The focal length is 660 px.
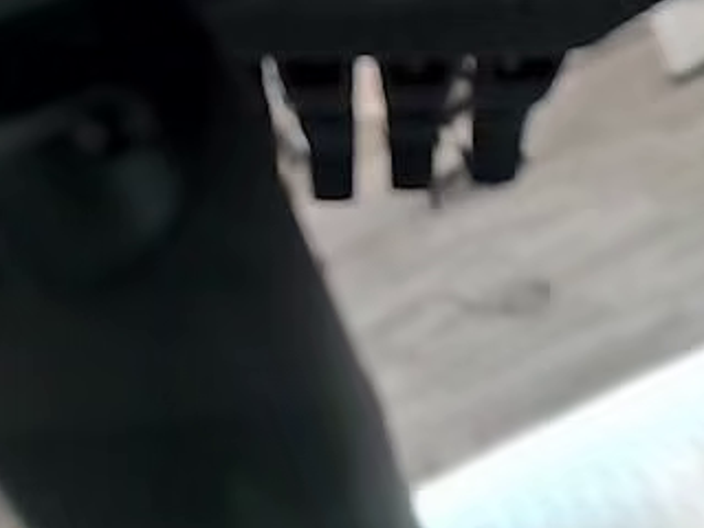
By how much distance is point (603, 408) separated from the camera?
0.954ft

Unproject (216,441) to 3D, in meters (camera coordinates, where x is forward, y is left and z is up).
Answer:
(0.075, 0.014, -0.019)

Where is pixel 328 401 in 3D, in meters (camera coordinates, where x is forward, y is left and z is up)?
(0.079, 0.002, -0.016)

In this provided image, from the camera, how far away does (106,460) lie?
7.4 centimetres

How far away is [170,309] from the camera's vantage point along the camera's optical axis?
6.8cm

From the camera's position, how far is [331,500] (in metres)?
0.08

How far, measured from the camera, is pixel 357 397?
8.3cm

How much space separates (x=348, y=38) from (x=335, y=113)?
28 millimetres

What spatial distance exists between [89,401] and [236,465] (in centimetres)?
1.7

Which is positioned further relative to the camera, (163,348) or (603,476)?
(603,476)

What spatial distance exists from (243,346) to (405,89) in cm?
4.4

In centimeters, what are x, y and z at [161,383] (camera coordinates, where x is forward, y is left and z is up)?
(7.1, 1.9, -1.2)

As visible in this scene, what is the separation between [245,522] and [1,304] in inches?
1.41

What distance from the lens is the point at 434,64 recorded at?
0.09 meters

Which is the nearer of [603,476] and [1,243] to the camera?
[1,243]

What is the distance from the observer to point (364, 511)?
0.08 metres

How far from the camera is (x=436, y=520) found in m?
0.30

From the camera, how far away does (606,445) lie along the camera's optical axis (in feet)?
0.95

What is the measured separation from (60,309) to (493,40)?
0.166 feet

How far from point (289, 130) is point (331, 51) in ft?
0.08
